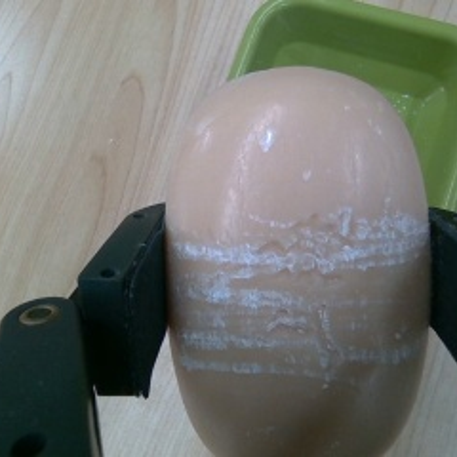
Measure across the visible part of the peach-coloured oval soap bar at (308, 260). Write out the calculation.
True span ≈ 5.0 cm
Endpoints: (168, 263), (429, 259)
Span in the image = sqrt((429 - 168)^2 + (263 - 259)^2) = 261 px
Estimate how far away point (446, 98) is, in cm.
16.4
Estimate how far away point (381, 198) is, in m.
0.072
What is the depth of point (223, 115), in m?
0.077
